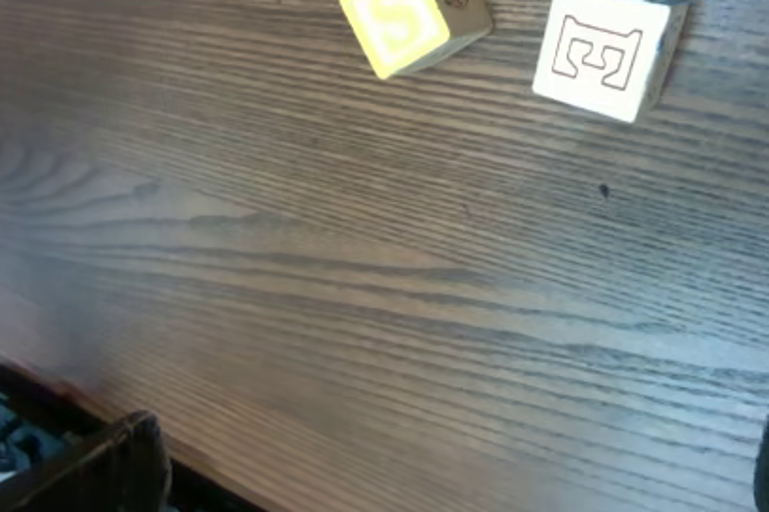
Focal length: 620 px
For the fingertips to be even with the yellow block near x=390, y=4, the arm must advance 5 inches.
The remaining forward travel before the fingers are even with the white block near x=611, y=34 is 3 inches.
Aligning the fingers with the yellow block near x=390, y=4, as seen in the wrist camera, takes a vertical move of 2 inches up.
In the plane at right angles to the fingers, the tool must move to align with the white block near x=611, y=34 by 1 inch right and 2 inches up.
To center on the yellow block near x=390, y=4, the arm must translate left.
